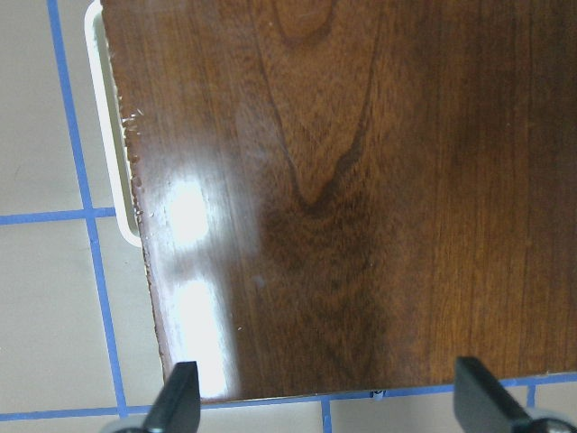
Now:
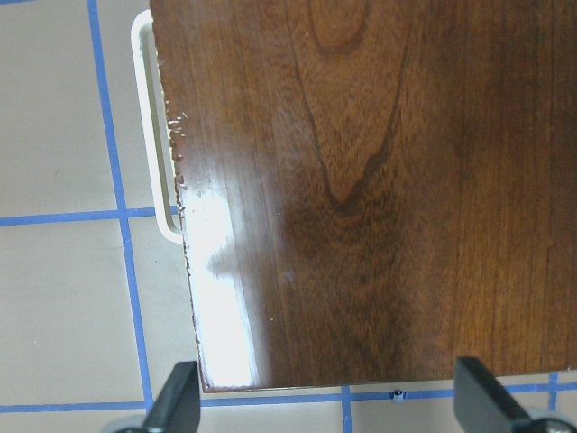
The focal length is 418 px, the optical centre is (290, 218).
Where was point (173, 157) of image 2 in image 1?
[129, 157]
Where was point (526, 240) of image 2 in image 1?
[503, 241]
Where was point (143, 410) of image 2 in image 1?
[117, 416]
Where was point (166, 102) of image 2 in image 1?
[119, 98]
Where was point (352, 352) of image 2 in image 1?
[325, 360]
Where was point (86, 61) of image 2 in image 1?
[45, 53]
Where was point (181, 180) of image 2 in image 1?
[138, 183]
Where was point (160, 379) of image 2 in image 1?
[134, 385]
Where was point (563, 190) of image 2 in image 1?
[541, 189]
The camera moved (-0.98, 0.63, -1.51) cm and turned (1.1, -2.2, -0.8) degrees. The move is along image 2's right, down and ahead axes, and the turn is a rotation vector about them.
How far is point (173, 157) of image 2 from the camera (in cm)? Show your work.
Same point in image 1: (129, 157)
Lens distortion: small
Corrected for the turn = (129, 157) rotated by (-1.1, 2.2, 0.8) degrees = (148, 164)
Parallax in x = 148 - 173 = -25 px
Pixels from centre = 148 - 290 = -142 px
Depth = (focal length * move right - pixels from centre * move ahead) / parallax = (418 * (-0.98) - (-142) * (-1.51)) / (-25) = (-409.64 - 214.42) / (-25) = -624.06 / (-25) = 25.0 cm
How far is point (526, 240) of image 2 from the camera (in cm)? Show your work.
Same point in image 1: (503, 241)
Lens distortion: small
Corrected for the turn = (503, 241) rotated by (-1.1, 2.2, 0.8) degrees = (524, 253)
Parallax in y = 253 - 240 = 13 px
Pixels from centre = 253 - 218 = 35 px
Depth = (focal length * move down - pixels from centre * move ahead) / parallax = (418 * 0.63 - 35 * (-1.51)) / 13 = (263.34 - (-52.85)) / 13 = 316.19 / 13 = 24.3 cm
